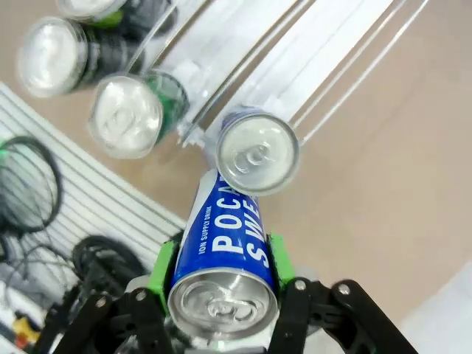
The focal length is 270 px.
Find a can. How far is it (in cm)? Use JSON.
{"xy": [222, 298], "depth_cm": 10.9}
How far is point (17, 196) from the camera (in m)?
0.49
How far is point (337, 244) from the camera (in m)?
0.36
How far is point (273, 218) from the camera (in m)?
0.34
